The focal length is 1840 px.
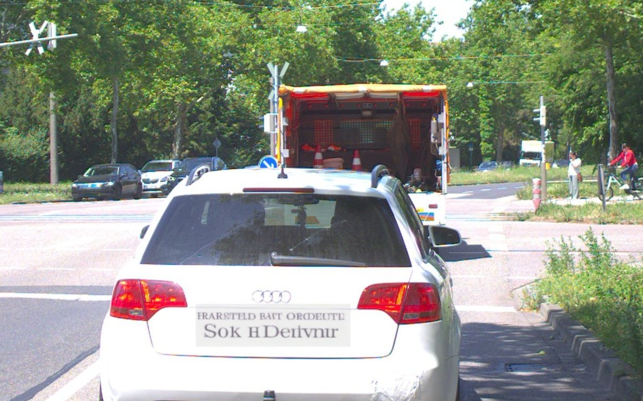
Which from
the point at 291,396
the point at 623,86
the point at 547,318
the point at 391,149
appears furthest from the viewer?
the point at 623,86

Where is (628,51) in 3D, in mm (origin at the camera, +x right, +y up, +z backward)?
(11886, 5738, -71299)

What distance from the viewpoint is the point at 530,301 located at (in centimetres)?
1906

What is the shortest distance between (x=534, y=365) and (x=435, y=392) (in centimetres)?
547

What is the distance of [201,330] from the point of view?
26.5 ft

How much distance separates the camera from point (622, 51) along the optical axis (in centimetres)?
7118

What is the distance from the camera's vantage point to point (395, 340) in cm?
803

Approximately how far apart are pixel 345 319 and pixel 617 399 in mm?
4084

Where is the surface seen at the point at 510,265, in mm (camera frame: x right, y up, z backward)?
(2447, -845, -23884)

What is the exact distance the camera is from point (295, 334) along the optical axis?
8.03 metres

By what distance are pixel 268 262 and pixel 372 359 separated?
62cm

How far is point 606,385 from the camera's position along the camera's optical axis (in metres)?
12.3

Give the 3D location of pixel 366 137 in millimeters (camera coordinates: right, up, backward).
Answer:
(666, 917, -26998)

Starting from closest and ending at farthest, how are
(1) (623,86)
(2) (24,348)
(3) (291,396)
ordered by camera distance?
(3) (291,396) < (2) (24,348) < (1) (623,86)

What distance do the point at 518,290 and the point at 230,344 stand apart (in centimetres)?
1254

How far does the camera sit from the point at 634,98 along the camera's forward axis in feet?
234

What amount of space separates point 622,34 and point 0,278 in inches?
2057

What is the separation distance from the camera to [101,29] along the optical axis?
76395mm

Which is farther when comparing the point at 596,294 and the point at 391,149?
the point at 391,149

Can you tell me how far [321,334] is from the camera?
8051 mm

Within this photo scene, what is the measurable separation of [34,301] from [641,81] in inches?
2388

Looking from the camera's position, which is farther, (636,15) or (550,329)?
(636,15)

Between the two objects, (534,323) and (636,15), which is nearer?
(534,323)
